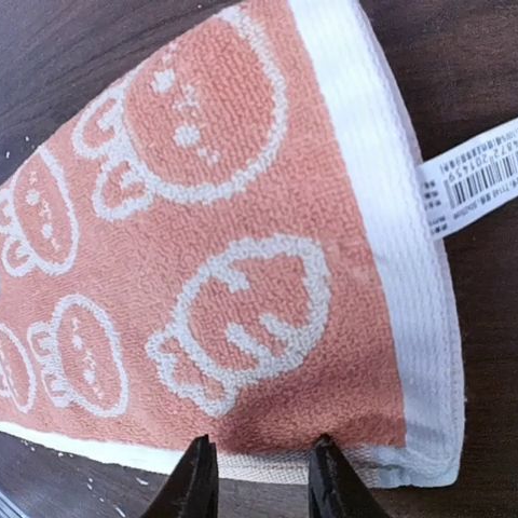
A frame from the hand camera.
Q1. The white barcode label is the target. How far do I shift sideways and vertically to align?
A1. 5.1 cm right, then 8.0 cm up

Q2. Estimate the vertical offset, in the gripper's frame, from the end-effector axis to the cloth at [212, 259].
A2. 5.0 cm up

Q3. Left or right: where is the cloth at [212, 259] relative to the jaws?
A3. Left

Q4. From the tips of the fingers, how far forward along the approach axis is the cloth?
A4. 2.0 cm

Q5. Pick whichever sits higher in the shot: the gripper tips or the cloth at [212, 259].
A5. The cloth at [212, 259]

